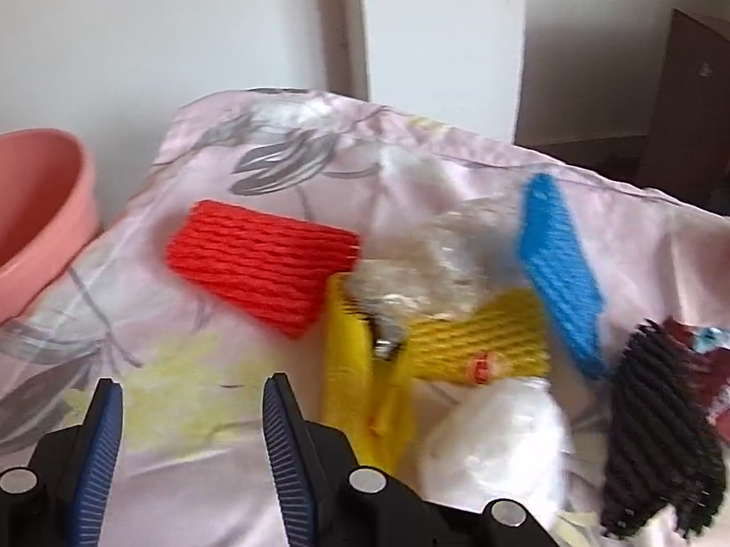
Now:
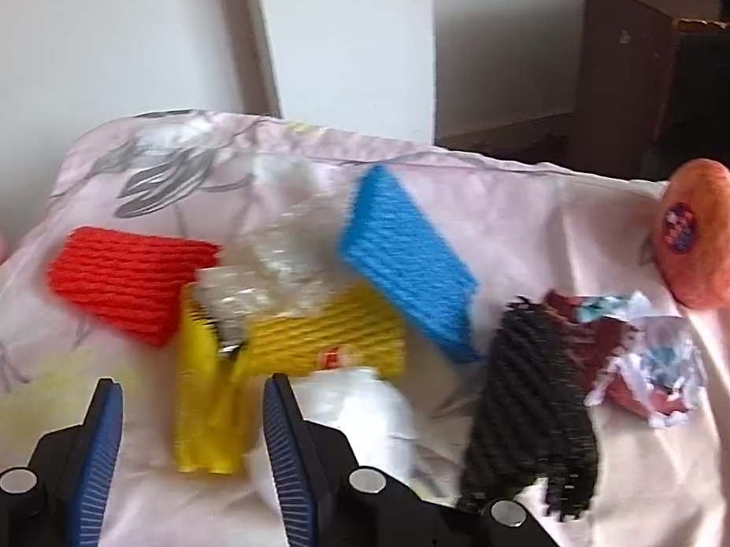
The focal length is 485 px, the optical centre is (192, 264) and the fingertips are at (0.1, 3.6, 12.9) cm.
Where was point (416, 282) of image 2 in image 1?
[576, 296]
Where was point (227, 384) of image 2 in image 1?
[388, 386]
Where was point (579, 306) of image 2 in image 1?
[694, 335]
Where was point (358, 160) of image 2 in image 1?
[485, 164]
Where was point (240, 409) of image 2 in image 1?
[404, 413]
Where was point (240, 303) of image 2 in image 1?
[404, 301]
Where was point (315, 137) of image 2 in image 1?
[440, 134]
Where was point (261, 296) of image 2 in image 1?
[422, 295]
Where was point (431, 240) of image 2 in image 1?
[580, 255]
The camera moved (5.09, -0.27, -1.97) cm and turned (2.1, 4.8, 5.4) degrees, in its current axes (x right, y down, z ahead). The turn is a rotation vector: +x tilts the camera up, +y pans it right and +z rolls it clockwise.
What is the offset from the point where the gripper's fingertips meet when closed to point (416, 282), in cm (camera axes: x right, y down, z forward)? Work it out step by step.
Match in image 1: (576, 296)
Lens distortion: too large to triangulate
Depth by eye ≈ 18.4 cm
Right of the camera ≈ 9.2 cm
Down from the camera ≈ 0.8 cm
Offset = (right, down, depth) − fingertips = (9.2, 0.8, 18.4) − (0.1, 3.6, 12.9) = (9.1, -2.8, 5.5) cm
Between the fingers? no
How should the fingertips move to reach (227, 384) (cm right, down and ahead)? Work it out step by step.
Match in image 1: (388, 386)
Lens distortion: too large to triangulate
Depth by eye ≈ 20.1 cm
Right of the camera = (x − centre x) × depth / focal length = (227 − 192) × 20.1 / 485 = 1.5 cm
Down from the camera = (y − centre y) × depth / focal length = (384 − 264) × 20.1 / 485 = 5.0 cm
Offset = (right, down, depth) − fingertips = (1.5, 5.0, 20.1) − (0.1, 3.6, 12.9) = (1.4, 1.4, 7.2) cm
Between the fingers? no
